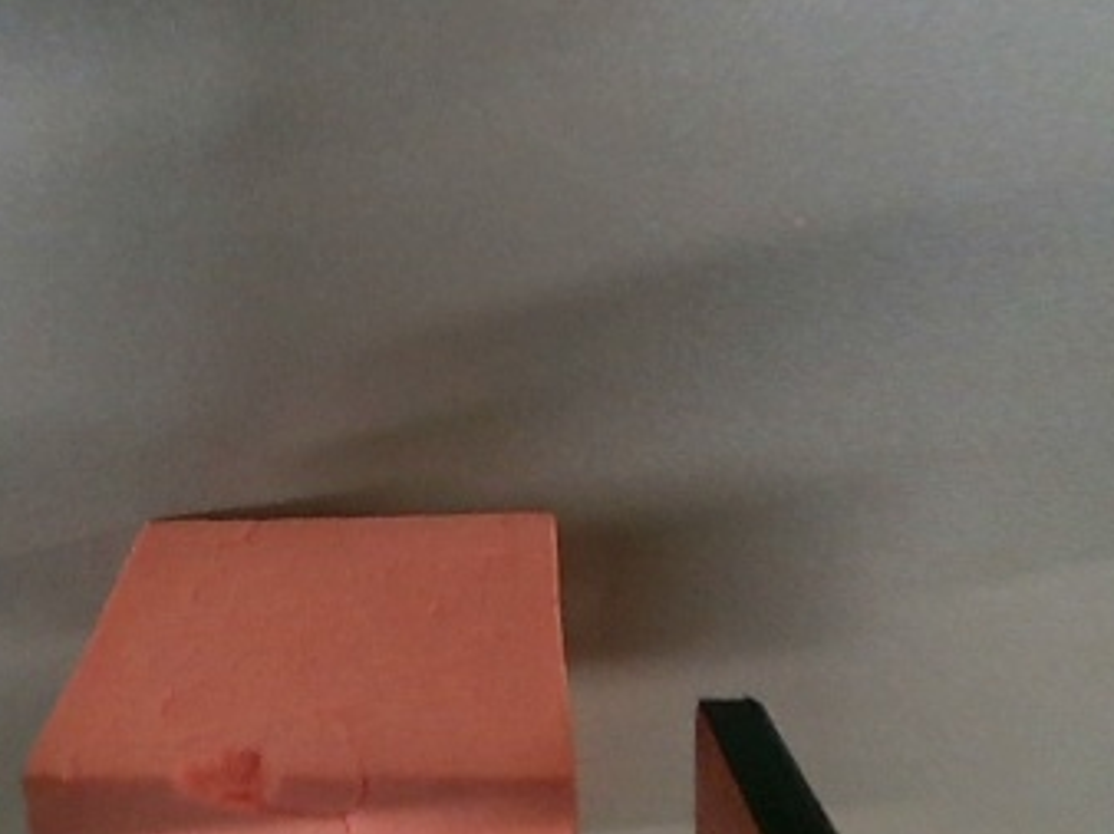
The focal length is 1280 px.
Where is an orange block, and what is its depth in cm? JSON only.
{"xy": [301, 776], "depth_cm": 14.4}
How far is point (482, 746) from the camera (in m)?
0.146
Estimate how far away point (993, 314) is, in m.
0.175
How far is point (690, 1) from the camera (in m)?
0.165
